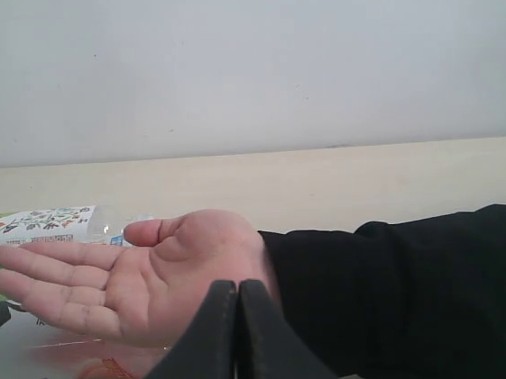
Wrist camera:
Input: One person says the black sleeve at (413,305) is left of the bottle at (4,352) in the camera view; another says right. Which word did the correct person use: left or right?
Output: Right
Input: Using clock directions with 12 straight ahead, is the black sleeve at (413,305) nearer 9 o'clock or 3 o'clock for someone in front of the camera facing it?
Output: 9 o'clock
